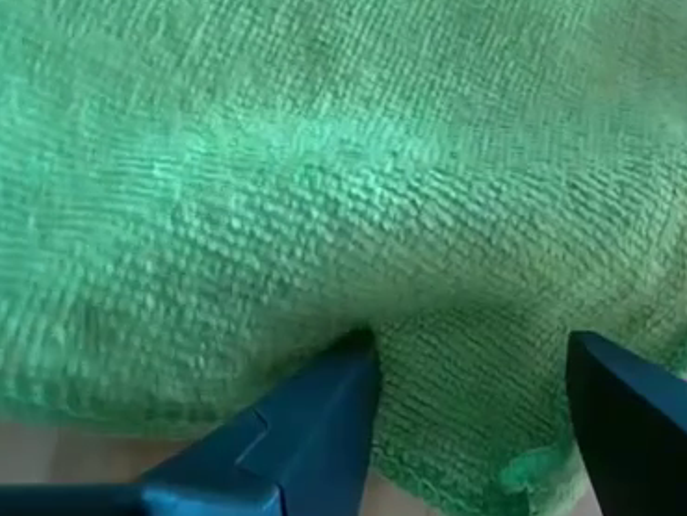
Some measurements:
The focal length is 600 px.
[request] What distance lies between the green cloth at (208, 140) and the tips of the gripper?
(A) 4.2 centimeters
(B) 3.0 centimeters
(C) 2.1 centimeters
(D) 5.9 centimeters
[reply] D
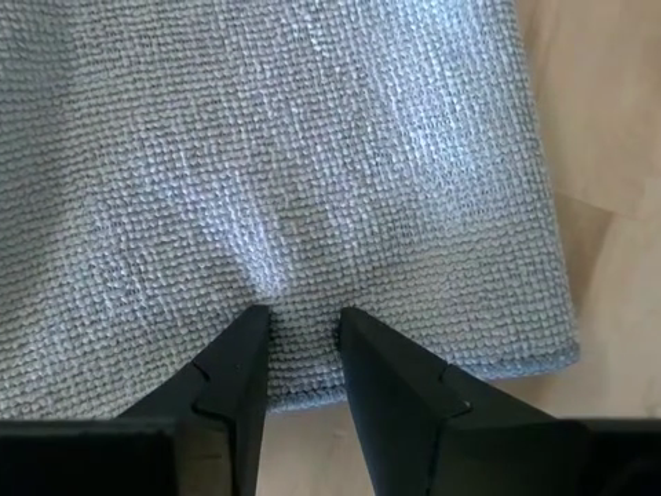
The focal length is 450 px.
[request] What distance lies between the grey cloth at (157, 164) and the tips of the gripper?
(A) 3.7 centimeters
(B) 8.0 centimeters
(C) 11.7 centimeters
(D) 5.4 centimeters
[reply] D
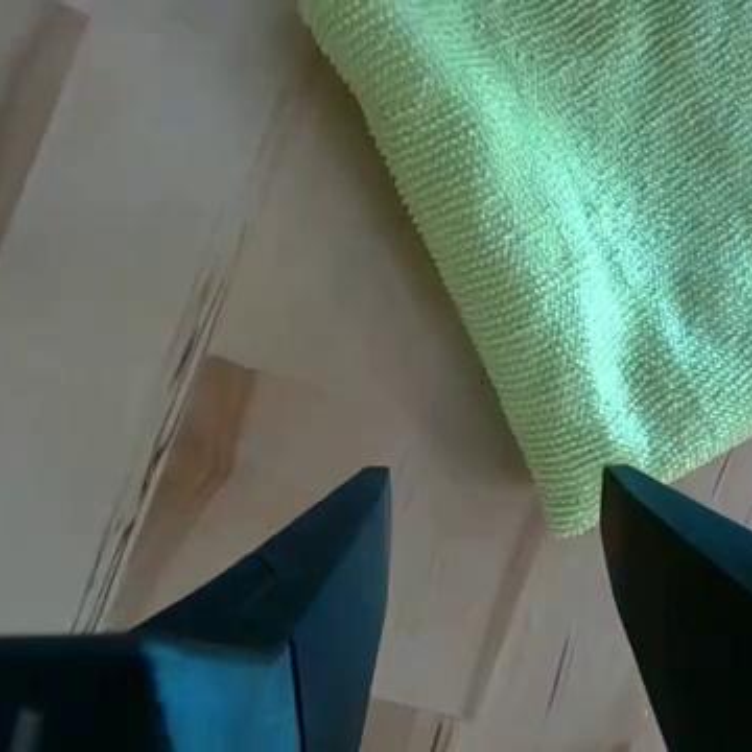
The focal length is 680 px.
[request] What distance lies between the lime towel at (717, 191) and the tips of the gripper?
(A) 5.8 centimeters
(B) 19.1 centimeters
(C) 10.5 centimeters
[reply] C
